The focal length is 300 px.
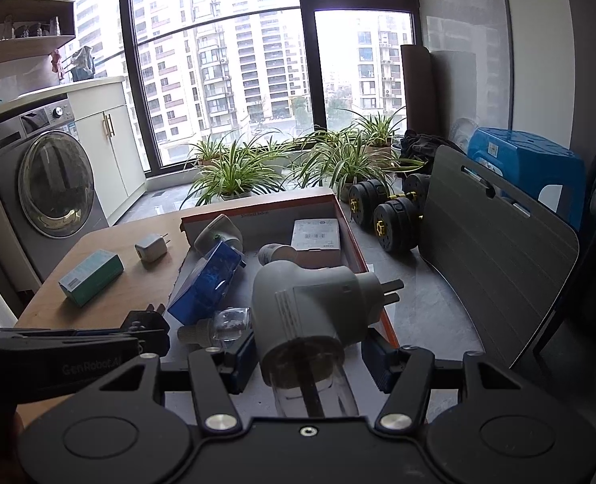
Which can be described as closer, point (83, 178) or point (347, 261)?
point (347, 261)

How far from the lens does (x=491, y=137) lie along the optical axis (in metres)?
0.615

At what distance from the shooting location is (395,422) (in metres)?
0.053

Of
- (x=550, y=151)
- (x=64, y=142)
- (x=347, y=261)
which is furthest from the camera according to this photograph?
(x=64, y=142)

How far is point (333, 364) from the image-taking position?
106mm

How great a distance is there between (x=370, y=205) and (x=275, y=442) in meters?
1.106

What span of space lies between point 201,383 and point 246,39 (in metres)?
2.050

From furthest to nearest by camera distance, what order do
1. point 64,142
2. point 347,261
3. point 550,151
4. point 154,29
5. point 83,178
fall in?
point 154,29 → point 83,178 → point 64,142 → point 550,151 → point 347,261

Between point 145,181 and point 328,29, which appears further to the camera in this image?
point 145,181

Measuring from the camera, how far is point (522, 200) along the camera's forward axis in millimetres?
492

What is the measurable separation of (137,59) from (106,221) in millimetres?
1163

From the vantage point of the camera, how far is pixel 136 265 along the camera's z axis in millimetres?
429

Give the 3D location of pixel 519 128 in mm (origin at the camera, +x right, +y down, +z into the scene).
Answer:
(869, -474, 886)

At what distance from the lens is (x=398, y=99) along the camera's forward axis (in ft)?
5.851

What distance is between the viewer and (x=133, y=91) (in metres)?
1.676

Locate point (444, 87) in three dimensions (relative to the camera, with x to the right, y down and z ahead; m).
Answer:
(0.828, -0.911, 1.416)

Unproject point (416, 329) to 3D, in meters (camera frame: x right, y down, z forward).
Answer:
(0.309, 0.227, 0.718)

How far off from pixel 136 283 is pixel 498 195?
74.0cm

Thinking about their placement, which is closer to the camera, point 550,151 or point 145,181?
point 550,151

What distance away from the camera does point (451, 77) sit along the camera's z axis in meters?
1.321

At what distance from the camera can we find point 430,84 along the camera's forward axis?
1.436m

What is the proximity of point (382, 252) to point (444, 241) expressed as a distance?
9.84 inches

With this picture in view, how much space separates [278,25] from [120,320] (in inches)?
76.07
